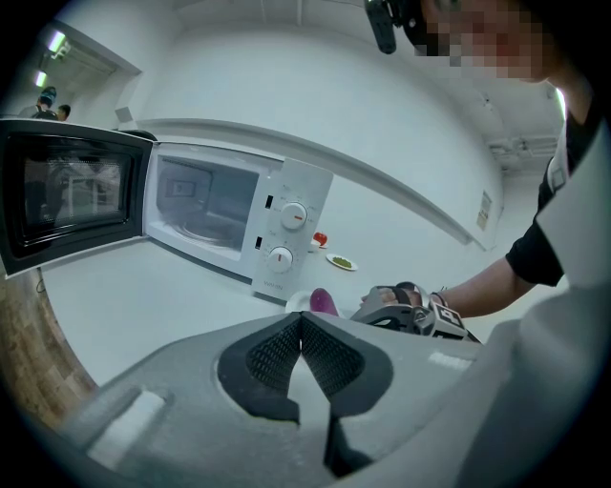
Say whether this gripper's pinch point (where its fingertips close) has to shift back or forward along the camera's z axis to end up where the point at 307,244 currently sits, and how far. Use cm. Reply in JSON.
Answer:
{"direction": "forward", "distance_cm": 12.5}

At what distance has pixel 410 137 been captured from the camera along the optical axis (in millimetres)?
1058

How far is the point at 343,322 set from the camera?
0.281 feet

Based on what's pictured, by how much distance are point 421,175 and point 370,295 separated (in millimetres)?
1617

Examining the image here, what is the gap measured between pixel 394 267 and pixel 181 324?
1.900 m

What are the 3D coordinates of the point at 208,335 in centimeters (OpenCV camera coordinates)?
(-5.2, 5.2, 6.3)

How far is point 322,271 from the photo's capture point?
1.651 ft

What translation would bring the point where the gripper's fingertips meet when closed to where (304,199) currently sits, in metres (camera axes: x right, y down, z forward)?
(-0.006, -0.116, 0.105)

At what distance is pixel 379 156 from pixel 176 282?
155.3cm

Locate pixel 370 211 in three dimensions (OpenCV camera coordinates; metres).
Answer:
(0.688, -0.303, 1.370)

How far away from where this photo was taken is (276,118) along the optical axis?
1.008 m

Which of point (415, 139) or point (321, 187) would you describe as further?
point (415, 139)

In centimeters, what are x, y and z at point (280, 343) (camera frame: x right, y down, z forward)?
(-1.3, 6.0, 7.4)

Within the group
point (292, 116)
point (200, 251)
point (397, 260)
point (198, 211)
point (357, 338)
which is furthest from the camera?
point (397, 260)

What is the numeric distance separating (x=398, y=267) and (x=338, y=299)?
160.4cm

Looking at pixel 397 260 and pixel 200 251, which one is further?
pixel 397 260

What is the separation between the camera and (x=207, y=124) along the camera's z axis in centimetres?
104.1

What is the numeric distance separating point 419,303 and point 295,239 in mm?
238

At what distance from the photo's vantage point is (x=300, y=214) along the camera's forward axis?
0.206 m

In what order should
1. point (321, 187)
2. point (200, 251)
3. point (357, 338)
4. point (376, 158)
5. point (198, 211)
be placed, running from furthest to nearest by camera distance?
1. point (376, 158)
2. point (198, 211)
3. point (200, 251)
4. point (321, 187)
5. point (357, 338)

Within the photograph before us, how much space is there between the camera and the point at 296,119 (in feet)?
3.334

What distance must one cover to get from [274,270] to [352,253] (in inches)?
53.94

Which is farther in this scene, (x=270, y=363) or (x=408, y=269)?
(x=408, y=269)

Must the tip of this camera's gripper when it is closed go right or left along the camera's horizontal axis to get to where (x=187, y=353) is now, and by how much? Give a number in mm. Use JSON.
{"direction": "left", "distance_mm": 60}

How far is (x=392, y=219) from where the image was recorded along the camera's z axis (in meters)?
1.399

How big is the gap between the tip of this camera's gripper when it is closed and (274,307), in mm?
182

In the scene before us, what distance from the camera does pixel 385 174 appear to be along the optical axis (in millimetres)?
1183
